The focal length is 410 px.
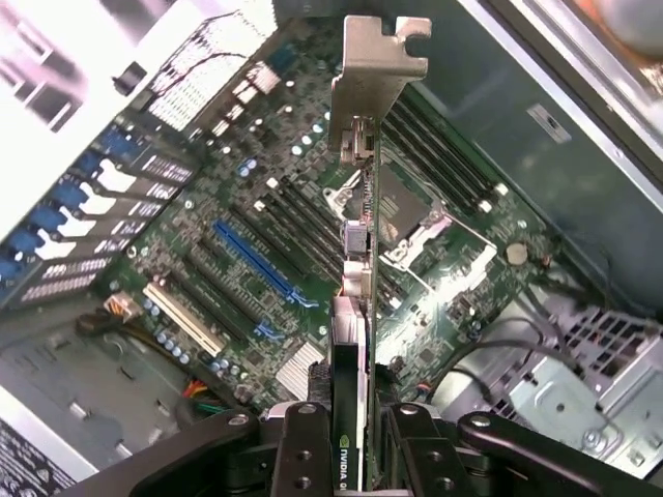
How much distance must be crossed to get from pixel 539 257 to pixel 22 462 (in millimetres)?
408

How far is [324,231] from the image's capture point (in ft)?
1.195

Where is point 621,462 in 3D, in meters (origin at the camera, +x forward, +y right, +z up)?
(0.301, 0.217, -0.156)

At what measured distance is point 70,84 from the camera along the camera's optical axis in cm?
36.6

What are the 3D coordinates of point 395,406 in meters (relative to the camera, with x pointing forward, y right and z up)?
(0.109, 0.017, -0.041)

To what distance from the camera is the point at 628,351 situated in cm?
31.1

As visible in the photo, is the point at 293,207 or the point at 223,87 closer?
the point at 223,87

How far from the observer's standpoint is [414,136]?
359mm

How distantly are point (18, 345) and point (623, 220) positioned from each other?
0.398 meters

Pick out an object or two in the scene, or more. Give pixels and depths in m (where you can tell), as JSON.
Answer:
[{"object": "gpu", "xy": [356, 312]}, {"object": "bracket", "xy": [378, 67], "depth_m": 0.107}]

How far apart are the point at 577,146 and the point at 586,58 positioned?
49 millimetres

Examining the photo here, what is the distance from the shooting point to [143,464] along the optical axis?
3.15 inches

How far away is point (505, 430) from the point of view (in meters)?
0.095

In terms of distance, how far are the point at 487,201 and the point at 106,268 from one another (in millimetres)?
340

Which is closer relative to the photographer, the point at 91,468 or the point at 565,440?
the point at 91,468

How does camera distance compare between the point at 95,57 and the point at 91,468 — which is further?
the point at 95,57

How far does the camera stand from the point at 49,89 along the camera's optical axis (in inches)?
13.69

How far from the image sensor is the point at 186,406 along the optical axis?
1.031 ft
